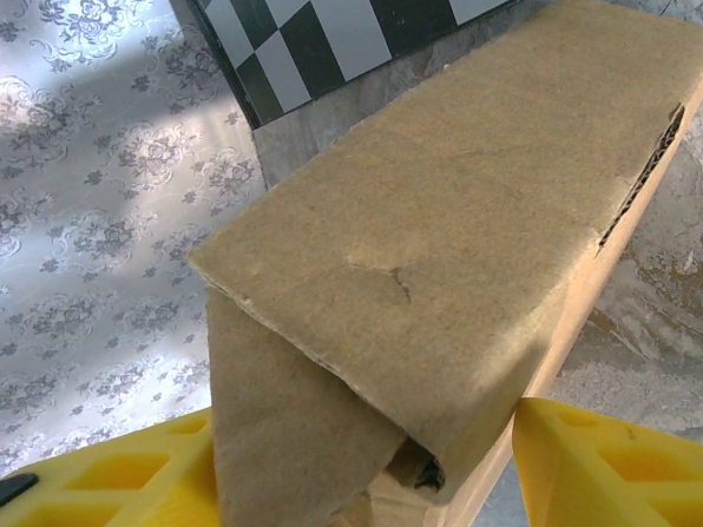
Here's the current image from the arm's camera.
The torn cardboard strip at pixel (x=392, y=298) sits 1.4 in from the gripper's fingertips.
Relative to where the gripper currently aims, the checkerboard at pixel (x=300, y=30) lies 1.6 in left and 2.9 in up.
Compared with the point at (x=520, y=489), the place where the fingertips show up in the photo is higher.
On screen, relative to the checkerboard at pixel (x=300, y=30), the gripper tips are lower.
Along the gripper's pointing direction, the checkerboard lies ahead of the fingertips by 7.4 in.
